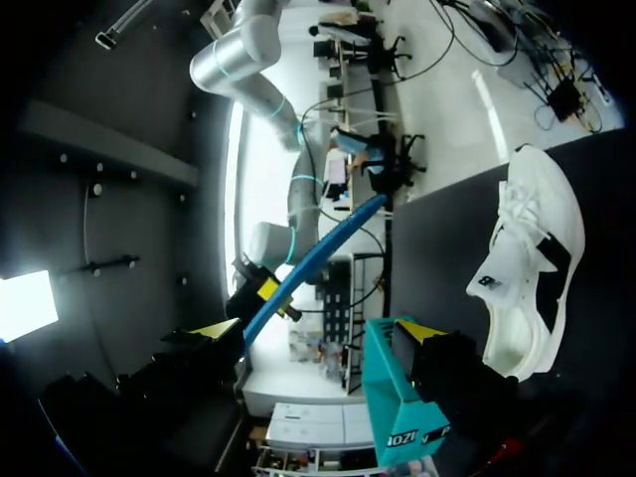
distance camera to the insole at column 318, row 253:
0.18m
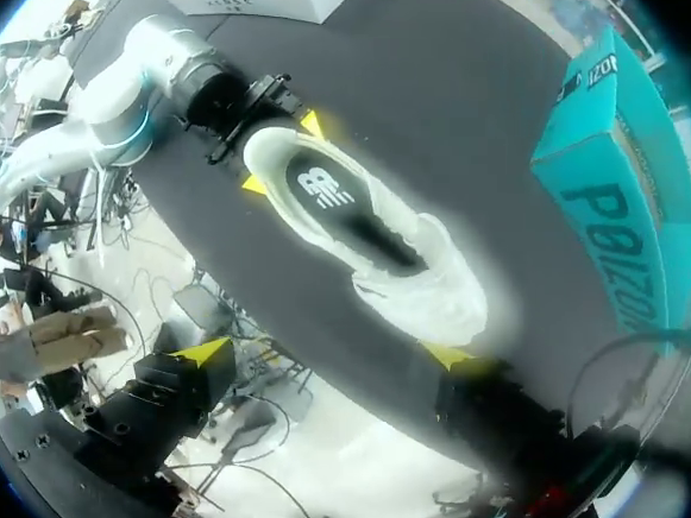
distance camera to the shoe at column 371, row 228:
0.26m
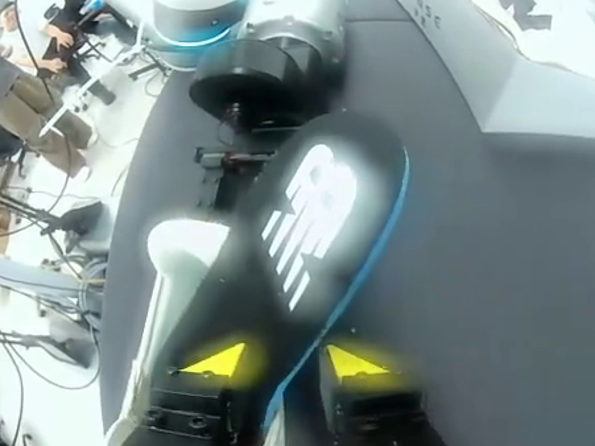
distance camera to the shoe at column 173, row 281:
0.15m
